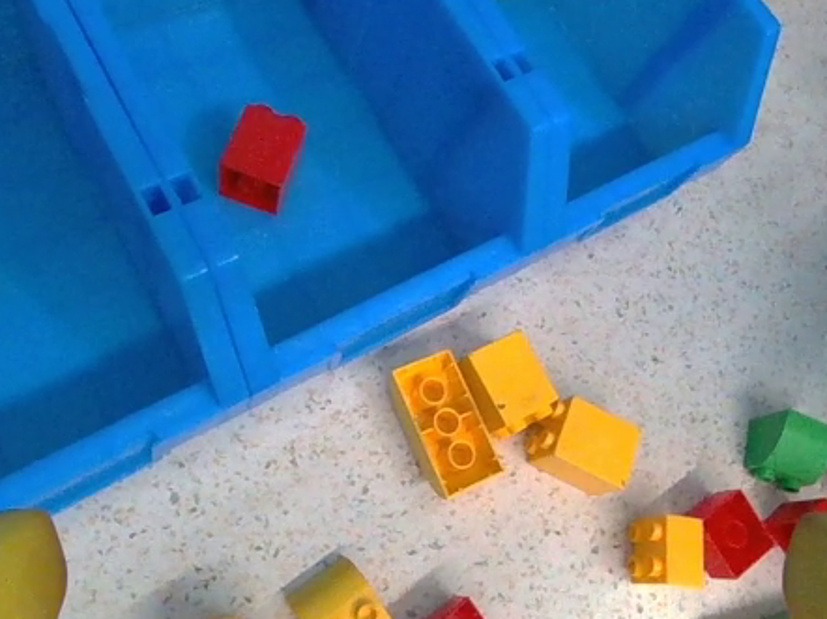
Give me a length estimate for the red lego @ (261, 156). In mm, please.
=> ~50 mm.
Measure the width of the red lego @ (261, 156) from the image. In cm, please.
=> ~3.3 cm.
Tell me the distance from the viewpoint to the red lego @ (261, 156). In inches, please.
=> ~13.8 in.
